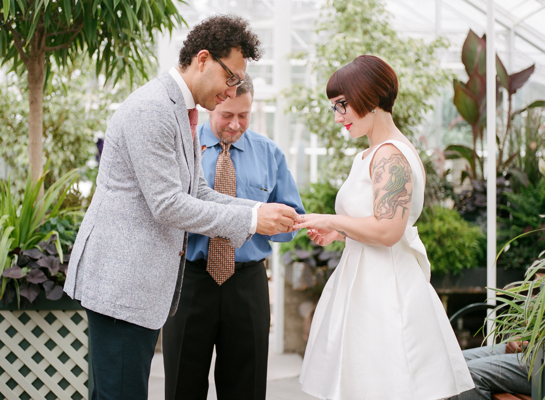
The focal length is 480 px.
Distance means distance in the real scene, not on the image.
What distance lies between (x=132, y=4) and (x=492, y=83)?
2099mm

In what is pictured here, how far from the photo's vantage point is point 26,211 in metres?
2.47

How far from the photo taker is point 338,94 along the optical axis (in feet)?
5.57

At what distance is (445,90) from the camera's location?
557 centimetres

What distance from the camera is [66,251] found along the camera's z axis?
8.20 ft

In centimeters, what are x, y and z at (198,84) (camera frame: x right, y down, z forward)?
(-24, -37, 157)

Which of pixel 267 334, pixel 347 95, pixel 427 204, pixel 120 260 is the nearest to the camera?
pixel 120 260

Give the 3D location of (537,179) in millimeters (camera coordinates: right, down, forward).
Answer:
(2332, -182, 4238)

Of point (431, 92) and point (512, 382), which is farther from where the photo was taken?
point (431, 92)

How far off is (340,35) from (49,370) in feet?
11.4

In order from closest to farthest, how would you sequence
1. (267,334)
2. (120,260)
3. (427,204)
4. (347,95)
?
(120,260) → (347,95) → (267,334) → (427,204)

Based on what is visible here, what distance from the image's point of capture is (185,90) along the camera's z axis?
5.10 feet

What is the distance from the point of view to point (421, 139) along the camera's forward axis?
462cm

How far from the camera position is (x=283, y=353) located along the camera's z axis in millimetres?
4363

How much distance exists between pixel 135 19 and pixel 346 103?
3.89 ft

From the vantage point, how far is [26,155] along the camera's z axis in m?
5.04

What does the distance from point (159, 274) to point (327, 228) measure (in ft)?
1.95

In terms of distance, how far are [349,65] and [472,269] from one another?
282cm

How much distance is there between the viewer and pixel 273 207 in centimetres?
166

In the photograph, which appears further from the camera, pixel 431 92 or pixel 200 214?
pixel 431 92

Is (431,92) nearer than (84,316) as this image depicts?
No

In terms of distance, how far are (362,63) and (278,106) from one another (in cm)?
319

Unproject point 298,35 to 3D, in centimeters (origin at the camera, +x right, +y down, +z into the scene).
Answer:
(27, -172, 504)
